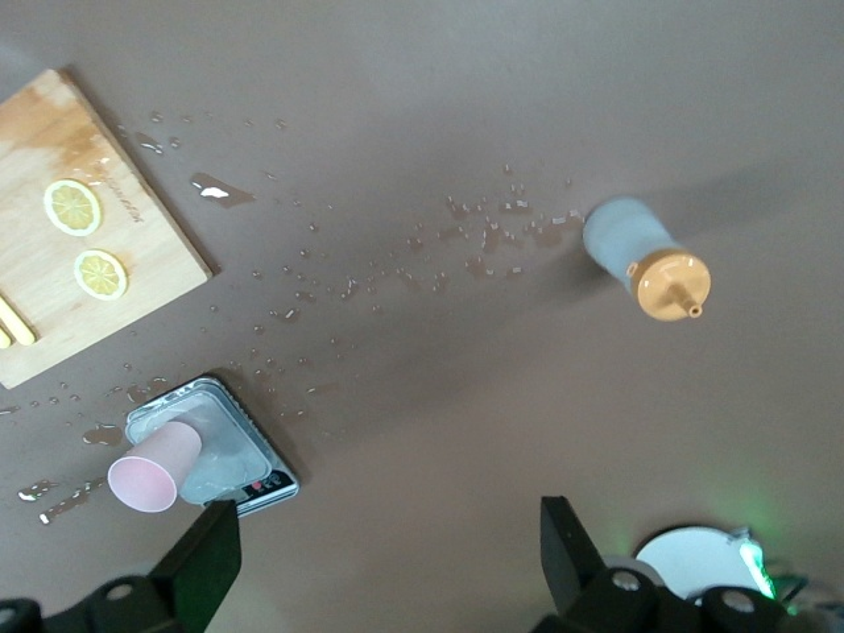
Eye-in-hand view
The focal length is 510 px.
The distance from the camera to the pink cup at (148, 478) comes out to 54.4 cm.
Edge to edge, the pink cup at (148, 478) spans 6.7 cm.
